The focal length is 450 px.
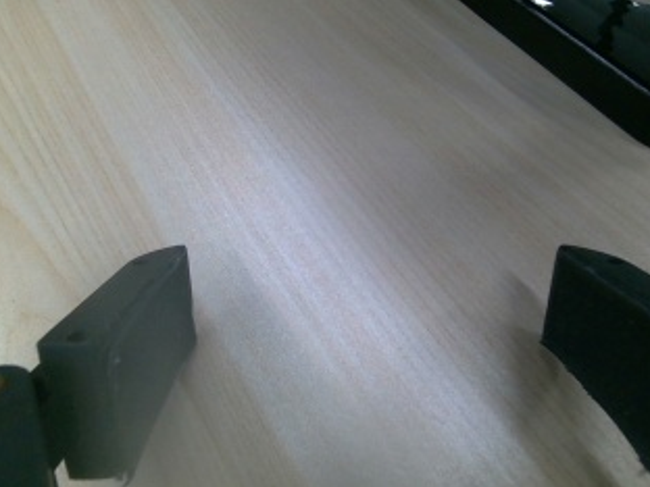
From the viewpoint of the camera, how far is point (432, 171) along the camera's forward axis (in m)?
0.12

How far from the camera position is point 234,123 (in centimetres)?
13.4

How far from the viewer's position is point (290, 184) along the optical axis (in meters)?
0.12

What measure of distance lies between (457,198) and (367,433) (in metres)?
0.06

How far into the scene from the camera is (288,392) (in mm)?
96

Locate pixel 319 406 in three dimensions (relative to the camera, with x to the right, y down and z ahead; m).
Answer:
(-0.001, 0.034, 0.095)

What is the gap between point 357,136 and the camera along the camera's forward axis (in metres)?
0.13

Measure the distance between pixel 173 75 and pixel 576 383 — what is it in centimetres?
14.1

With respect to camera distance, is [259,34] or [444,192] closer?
[444,192]

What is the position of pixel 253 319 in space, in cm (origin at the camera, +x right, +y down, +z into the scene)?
(-1.7, 1.7, 10.5)

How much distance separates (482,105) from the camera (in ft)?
0.44

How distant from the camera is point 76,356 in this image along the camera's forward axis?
5.6 centimetres

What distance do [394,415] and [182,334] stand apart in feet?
0.15

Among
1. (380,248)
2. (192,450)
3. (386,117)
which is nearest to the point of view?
(192,450)

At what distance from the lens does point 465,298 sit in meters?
0.11

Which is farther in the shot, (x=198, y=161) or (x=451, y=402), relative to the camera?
(x=198, y=161)

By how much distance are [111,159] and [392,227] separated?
81mm

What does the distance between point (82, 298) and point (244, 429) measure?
1.99 inches

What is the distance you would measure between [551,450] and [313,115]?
10.4 centimetres

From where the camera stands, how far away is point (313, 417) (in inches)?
3.69

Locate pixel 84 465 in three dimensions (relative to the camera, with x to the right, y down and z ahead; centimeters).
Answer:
(-3.2, 3.0, 6.0)

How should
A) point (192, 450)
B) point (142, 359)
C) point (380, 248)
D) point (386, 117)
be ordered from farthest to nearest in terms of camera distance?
1. point (386, 117)
2. point (380, 248)
3. point (192, 450)
4. point (142, 359)

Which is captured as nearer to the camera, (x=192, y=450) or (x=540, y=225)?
(x=192, y=450)
